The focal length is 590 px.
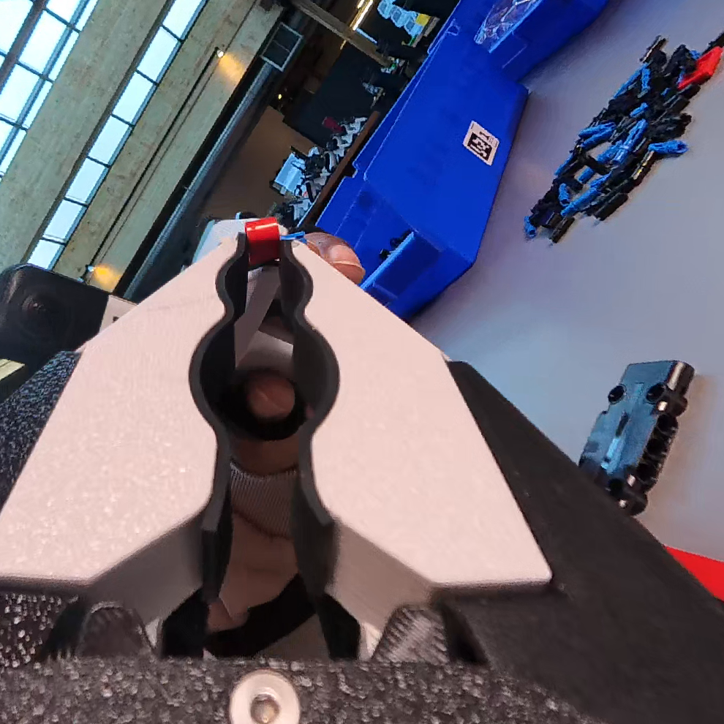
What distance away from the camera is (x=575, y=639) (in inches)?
2.61

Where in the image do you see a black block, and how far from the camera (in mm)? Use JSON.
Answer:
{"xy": [638, 425], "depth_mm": 195}

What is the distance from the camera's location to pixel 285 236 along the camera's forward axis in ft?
0.445

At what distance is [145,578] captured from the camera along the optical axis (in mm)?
66

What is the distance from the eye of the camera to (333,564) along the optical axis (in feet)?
0.250

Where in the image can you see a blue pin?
[296,238]

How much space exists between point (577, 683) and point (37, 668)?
0.050m

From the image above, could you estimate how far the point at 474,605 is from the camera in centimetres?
6.7

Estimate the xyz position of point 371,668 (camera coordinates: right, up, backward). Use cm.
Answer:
(0.0, -2.7, -5.7)

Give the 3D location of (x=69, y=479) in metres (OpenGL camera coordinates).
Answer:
(-0.038, -0.014, -0.071)

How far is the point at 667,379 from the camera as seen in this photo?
19.7cm

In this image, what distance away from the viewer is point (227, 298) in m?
0.110

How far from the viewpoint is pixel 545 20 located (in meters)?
0.545
